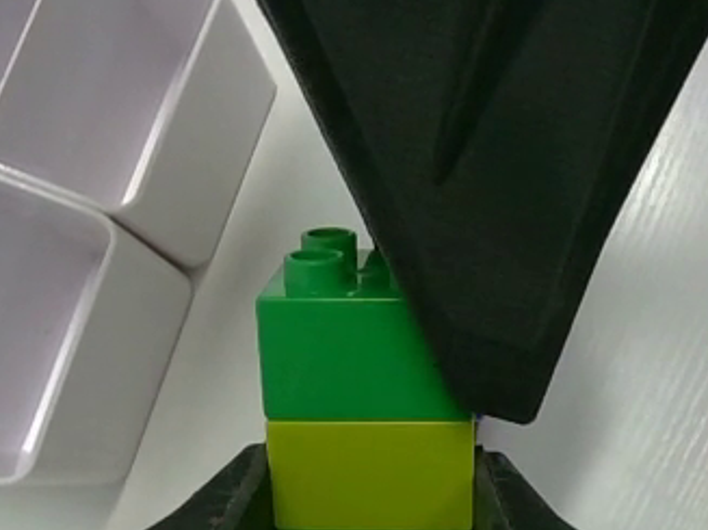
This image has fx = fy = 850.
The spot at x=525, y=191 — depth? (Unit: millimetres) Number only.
109

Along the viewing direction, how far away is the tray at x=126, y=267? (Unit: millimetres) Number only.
302

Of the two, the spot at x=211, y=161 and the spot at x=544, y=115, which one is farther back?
spot at x=211, y=161

